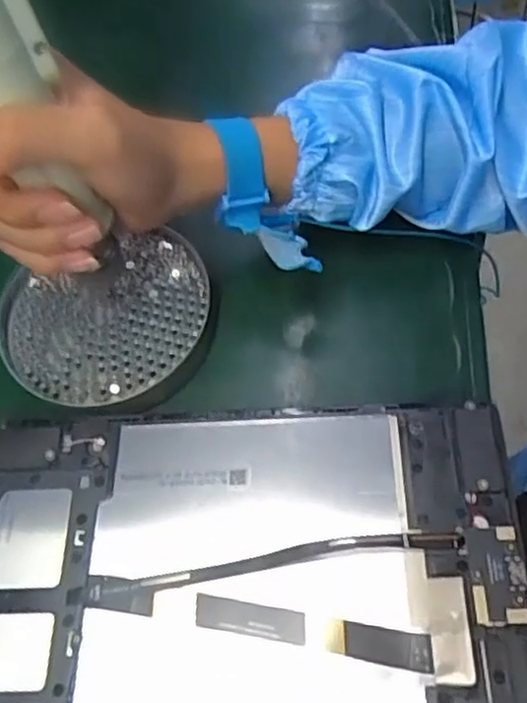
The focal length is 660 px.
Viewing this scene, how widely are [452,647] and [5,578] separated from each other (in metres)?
0.188

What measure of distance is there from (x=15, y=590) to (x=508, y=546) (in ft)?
0.684

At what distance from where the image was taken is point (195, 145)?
0.971 ft

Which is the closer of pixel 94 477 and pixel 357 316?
pixel 94 477

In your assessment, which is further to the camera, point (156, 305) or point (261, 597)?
point (156, 305)

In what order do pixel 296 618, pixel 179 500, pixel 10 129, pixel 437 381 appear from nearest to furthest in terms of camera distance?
1. pixel 10 129
2. pixel 296 618
3. pixel 179 500
4. pixel 437 381

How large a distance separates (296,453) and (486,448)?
85 mm

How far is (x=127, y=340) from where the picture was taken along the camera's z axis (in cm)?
35.9

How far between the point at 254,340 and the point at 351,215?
0.282 ft

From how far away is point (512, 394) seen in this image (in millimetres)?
1055

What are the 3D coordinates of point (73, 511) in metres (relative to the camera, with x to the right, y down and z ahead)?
(-0.085, 0.071, 0.306)

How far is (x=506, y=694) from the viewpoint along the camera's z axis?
257mm

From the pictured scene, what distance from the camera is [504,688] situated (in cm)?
25.8

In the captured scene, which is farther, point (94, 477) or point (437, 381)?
point (437, 381)

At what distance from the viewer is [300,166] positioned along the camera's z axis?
12.19 inches

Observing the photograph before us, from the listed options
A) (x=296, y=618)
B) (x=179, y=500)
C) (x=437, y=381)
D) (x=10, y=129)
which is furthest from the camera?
(x=437, y=381)

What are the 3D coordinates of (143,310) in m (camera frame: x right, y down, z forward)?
(-0.066, -0.023, 0.366)

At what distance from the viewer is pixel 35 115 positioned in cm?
22.7

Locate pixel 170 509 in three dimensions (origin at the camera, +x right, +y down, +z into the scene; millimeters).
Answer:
(-41, 70, 305)

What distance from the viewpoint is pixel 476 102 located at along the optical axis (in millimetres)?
311

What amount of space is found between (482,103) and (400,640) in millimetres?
241

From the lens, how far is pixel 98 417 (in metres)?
0.325

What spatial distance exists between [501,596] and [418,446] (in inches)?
2.64
